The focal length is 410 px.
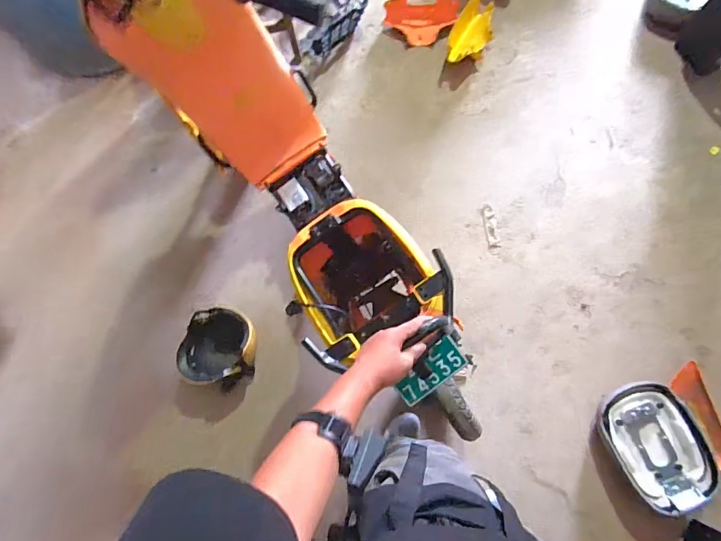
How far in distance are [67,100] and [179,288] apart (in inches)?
34.88

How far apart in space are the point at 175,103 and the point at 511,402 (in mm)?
1350

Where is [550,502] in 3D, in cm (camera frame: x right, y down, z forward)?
(60.9, 74.3, 123.4)

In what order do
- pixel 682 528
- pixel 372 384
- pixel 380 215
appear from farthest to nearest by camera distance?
pixel 682 528
pixel 380 215
pixel 372 384

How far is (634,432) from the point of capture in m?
1.21

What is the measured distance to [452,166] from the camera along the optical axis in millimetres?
1611

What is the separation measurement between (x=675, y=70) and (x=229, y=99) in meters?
1.68

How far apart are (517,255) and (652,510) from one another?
0.87m

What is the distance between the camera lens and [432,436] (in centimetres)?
131.1

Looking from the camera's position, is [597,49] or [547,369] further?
[597,49]

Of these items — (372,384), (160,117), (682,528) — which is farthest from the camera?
(160,117)

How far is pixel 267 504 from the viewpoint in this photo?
0.34 m

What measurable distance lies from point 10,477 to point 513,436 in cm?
184.4

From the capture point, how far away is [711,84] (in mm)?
1668

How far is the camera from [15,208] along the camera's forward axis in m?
1.73

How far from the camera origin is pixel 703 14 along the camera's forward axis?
158.2 centimetres

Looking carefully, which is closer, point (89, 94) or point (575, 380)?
point (575, 380)

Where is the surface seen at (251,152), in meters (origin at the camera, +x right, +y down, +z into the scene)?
(-0.333, -0.361, 1.336)

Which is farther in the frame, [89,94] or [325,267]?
[89,94]

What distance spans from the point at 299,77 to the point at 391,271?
622 millimetres

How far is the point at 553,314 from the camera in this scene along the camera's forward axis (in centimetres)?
138.9

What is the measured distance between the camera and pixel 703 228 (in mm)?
1497

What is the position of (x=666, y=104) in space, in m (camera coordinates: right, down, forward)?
(1.155, -0.622, 1.512)
